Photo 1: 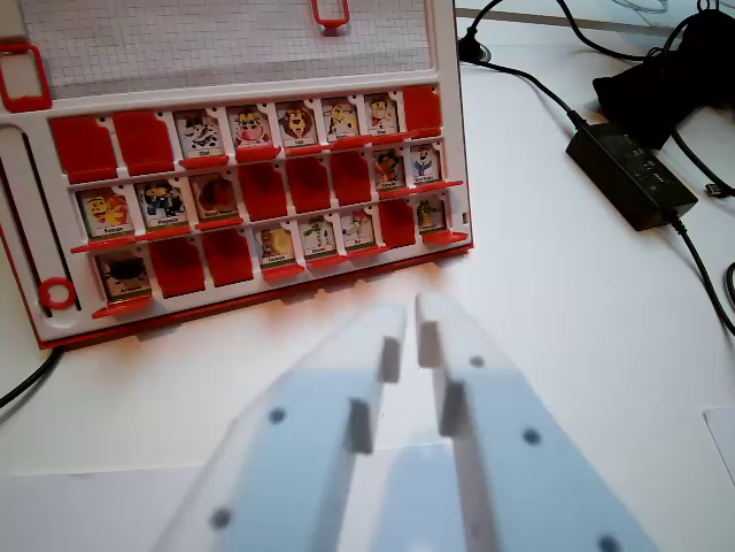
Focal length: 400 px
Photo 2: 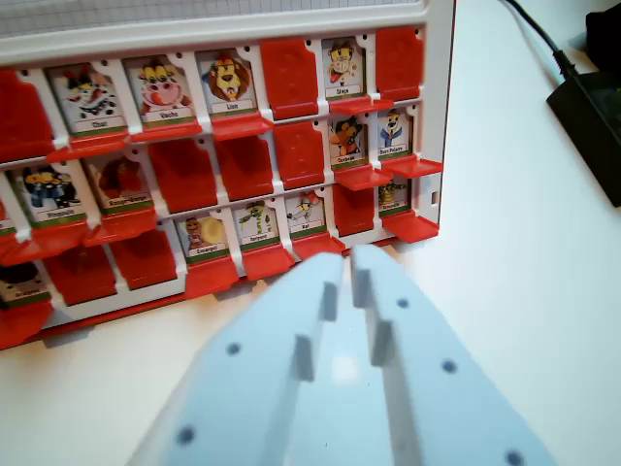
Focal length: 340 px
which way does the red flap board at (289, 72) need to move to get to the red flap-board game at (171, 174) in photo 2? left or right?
Left
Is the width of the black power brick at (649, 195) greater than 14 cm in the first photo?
No
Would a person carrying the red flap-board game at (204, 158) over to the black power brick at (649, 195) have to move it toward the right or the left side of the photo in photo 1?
Right
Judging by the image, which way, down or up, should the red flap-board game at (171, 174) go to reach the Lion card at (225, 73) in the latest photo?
Up
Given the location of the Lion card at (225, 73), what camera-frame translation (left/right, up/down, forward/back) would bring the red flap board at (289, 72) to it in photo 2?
3.1 cm to the left, 0.2 cm down, 0.3 cm back
